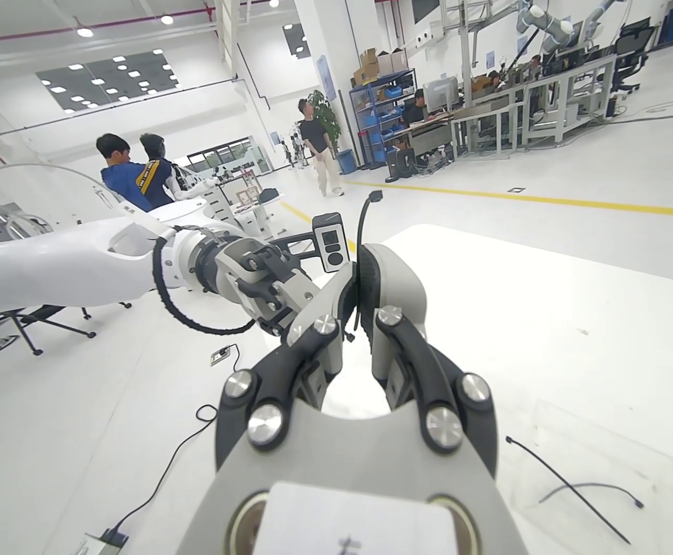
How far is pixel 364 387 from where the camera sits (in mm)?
366

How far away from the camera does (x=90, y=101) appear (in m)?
4.507

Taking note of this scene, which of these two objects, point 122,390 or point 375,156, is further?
point 375,156

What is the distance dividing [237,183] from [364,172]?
110.06 inches

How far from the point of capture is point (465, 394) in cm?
6.5

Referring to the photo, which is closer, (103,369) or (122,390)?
(122,390)

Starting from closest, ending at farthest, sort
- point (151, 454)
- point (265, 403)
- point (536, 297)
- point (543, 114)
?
point (265, 403) < point (536, 297) < point (151, 454) < point (543, 114)

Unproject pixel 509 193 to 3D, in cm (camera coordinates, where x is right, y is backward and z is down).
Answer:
(156.2, -239.7, -68.1)

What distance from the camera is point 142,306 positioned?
2.646 meters

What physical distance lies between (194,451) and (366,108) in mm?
5033

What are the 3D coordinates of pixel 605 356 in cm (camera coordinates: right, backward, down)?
(32.2, -30.4, 12.6)

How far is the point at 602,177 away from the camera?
2100 millimetres

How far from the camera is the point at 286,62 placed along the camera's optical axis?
5475 mm

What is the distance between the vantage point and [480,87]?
3652 millimetres

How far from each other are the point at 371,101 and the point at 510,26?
234.8 centimetres

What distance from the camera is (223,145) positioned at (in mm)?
5493

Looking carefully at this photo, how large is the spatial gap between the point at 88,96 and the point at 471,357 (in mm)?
7498
